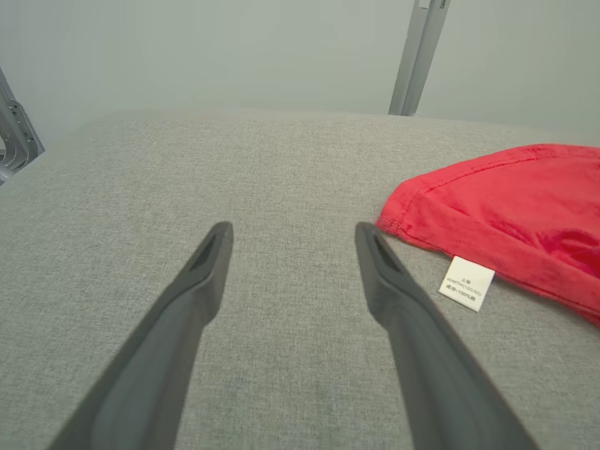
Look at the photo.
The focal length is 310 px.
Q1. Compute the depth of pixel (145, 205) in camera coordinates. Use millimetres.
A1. About 254 millimetres

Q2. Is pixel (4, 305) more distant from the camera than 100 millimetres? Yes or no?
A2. Yes

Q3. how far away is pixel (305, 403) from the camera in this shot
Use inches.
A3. About 6.4 inches

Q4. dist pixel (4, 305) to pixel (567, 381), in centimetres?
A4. About 34.6 centimetres

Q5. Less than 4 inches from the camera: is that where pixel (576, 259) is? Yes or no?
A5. No

